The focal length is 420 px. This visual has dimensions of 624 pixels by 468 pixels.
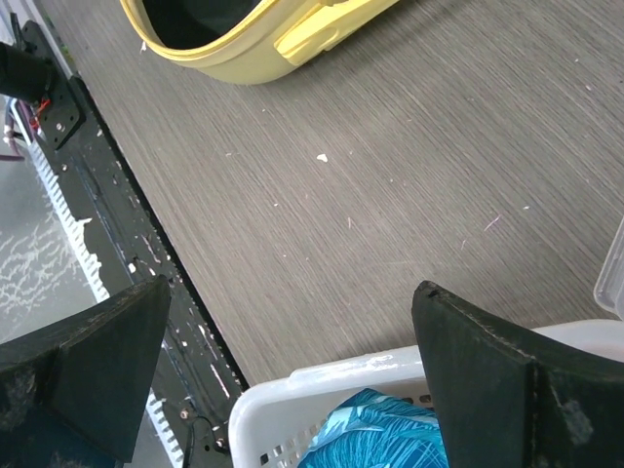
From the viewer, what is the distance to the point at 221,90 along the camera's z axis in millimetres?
438

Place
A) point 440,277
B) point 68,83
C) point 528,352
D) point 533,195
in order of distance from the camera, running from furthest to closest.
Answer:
point 68,83, point 440,277, point 533,195, point 528,352

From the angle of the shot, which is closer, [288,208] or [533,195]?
[533,195]

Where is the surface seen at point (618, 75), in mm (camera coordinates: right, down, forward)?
(207, -107, 291)

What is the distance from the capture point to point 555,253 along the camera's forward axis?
302 mm

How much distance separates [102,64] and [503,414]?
1.924 ft

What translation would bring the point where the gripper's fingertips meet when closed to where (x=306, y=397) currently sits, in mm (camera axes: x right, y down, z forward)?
(4, 94, 143)

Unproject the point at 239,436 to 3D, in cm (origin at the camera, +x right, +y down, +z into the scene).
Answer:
(-5.0, 14.0, 28.6)

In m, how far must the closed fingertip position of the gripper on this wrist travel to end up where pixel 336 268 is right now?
0.227

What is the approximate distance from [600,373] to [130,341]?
10.7 centimetres

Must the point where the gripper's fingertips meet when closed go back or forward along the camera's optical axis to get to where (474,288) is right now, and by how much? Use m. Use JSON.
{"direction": "forward", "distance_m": 0.176}

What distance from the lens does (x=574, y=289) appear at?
296 millimetres

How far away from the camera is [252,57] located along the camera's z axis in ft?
1.028

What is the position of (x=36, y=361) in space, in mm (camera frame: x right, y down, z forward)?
(-50, 23, 74)

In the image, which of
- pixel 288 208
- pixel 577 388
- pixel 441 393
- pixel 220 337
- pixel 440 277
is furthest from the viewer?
pixel 220 337

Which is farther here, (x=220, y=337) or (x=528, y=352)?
(x=220, y=337)

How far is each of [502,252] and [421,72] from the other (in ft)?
0.518

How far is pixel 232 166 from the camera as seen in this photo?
42.7cm

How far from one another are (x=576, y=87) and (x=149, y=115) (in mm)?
417

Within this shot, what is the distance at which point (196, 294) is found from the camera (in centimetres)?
44.7

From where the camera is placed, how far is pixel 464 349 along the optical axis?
0.105 metres

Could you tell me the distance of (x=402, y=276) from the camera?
34.9 centimetres

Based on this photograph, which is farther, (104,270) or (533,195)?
(104,270)

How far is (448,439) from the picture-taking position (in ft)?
0.380

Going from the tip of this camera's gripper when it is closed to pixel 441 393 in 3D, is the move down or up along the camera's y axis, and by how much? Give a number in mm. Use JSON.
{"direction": "down", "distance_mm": 26}

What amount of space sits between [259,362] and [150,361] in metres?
0.283

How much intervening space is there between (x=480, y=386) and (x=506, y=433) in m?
0.013
